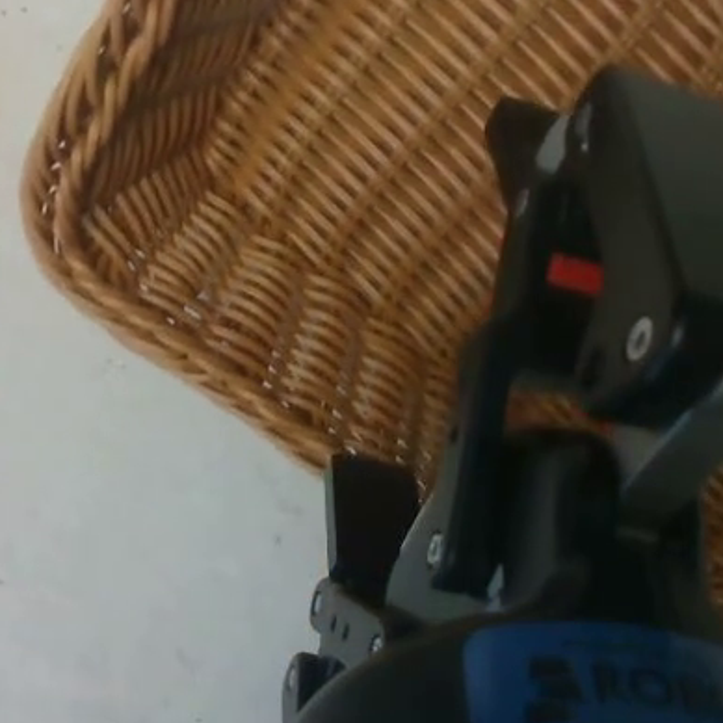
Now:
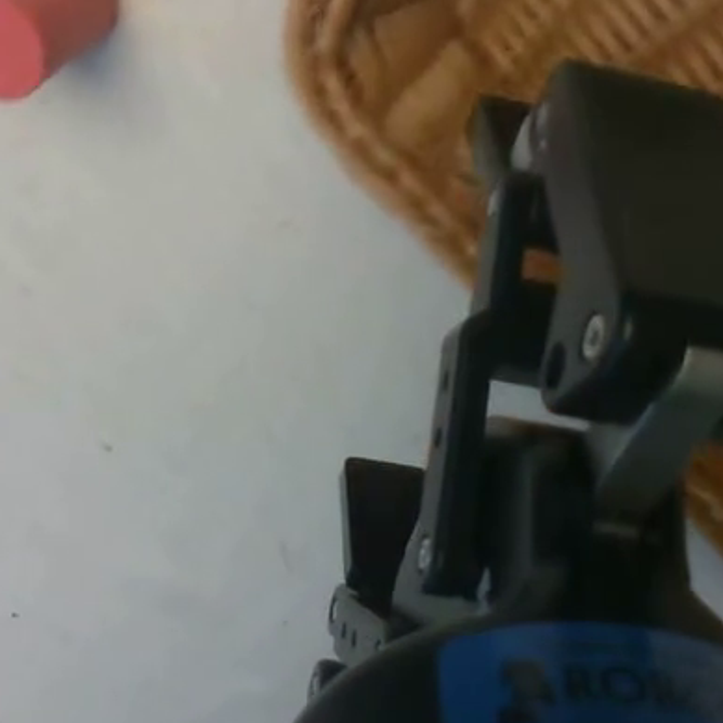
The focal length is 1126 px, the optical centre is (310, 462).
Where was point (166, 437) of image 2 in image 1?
[50, 564]
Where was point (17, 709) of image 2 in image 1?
out of view
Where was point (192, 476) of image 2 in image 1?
[82, 597]
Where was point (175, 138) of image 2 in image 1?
out of view
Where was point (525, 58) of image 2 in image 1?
[280, 199]
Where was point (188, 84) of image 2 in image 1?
out of view
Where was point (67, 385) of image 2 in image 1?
out of view
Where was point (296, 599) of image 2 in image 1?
[205, 697]
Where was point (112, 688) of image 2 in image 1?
out of view
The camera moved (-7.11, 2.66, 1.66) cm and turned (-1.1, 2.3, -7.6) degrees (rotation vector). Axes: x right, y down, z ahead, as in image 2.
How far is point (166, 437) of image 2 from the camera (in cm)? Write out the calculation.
Same point in image 1: (50, 564)
Lens distortion: small
Corrected for the turn = (50, 564) rotated by (1.1, -2.3, 7.6) degrees = (-8, 505)
Parallax in x = -8 - 166 = -174 px
Pixels from centre = -8 - 310 = -318 px
Depth = (focal length * move right - pixels from centre * move ahead) / parallax = (1126 * (-7.11) - (-318) * 1.66) / (-174) = (-8005.86 - (-527.88)) / (-174) = -7477.98 / (-174) = 43.0 cm
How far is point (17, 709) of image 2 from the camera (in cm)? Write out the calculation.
Same point in image 1: out of view, so can't triangulate
Depth ≈ 55.0 cm
